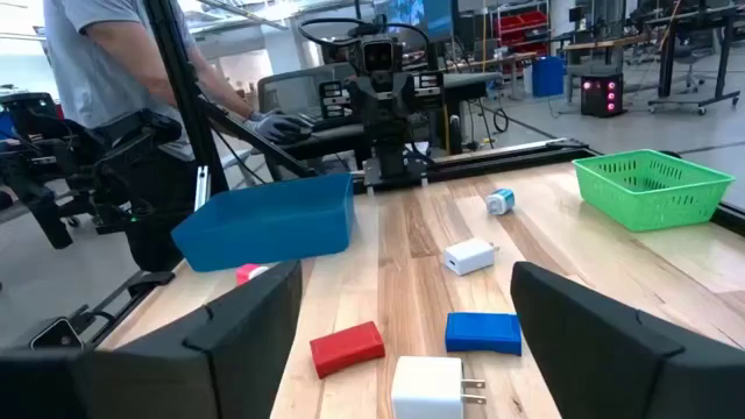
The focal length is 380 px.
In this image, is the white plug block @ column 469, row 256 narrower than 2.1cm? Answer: No.
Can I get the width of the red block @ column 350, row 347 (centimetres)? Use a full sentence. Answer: The width across the red block @ column 350, row 347 works out to 3.2cm.
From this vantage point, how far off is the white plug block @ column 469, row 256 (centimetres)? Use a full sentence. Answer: From where the picture was taken, the white plug block @ column 469, row 256 is about 42.8cm away.
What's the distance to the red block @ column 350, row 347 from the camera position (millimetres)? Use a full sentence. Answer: The red block @ column 350, row 347 is at a depth of 329mm.
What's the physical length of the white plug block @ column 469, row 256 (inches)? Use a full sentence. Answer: The estimated length of the white plug block @ column 469, row 256 is 2.3in.
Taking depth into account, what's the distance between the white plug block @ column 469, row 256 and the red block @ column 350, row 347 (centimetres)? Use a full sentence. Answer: The actual distance between the white plug block @ column 469, row 256 and the red block @ column 350, row 347 is close to 17.6cm.
